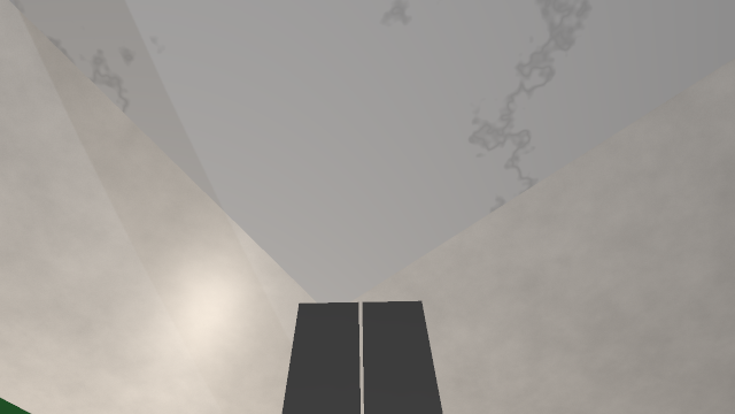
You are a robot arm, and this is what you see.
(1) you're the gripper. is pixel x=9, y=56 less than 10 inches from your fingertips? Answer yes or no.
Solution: No
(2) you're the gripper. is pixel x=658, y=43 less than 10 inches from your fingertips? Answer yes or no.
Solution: No
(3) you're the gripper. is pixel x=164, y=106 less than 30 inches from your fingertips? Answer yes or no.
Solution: Yes
